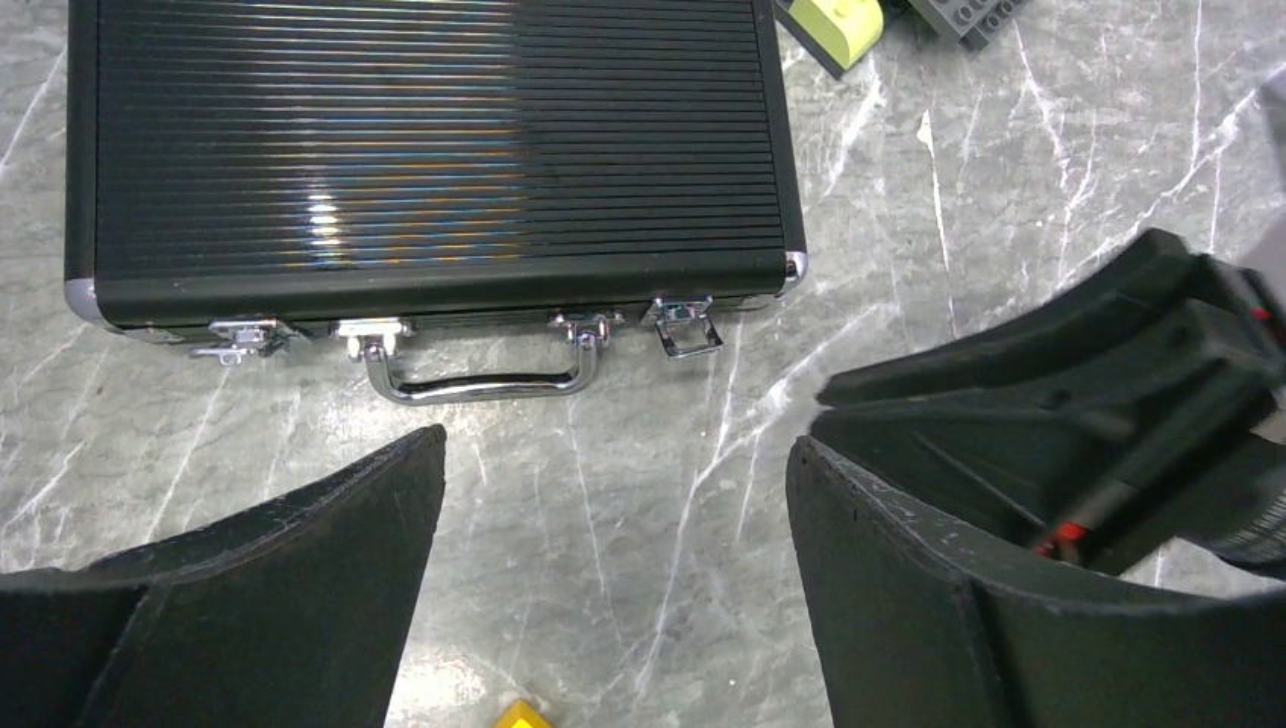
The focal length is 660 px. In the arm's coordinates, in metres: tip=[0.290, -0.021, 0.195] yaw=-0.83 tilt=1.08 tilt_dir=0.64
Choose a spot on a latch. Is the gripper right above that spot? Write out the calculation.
Latch: at (672, 314)
Spot straight below the gripper: (558, 470)
Gap right in the image ≈ 0.047 m
Gap up in the image ≈ 0.071 m
Image right, in the arm's axes = (cos(yaw), sin(yaw)) = (cos(-0.83), sin(-0.83)) = (0.675, -0.738)
Image up, in the arm's axes = (-sin(yaw), cos(yaw)) = (0.738, 0.675)
Move = gap right · image right + gap up · image up = 0.047 · (0.675, -0.738) + 0.071 · (0.738, 0.675) = (0.084, 0.013) m
Target = tip + move = (0.290, -0.021) + (0.084, 0.013) = (0.374, -0.008) m
Length of the move = √(0.084² + 0.013²) = 0.085 m
Lined up (within 0.02 m)? 0.085 ≥ 0.02, so no
